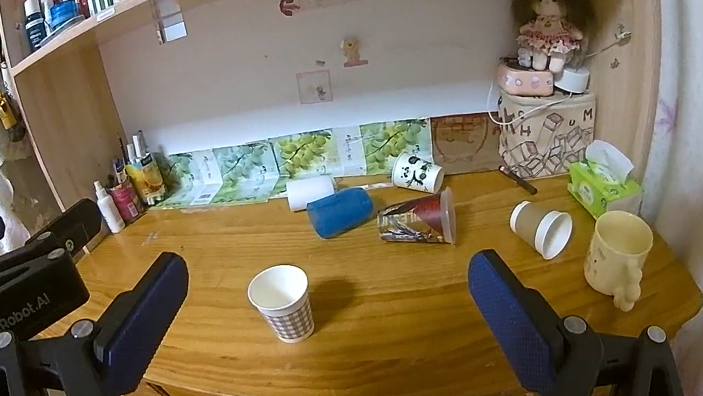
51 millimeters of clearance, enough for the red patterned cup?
no
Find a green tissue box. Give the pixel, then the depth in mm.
[602, 187], 420 millimeters
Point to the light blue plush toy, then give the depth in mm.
I don't see a light blue plush toy.
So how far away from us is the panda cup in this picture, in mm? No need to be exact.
Relative to the camera, the panda cup sits at a depth of 629 millimeters.
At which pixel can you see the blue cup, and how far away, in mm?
[340, 211], 567 millimeters
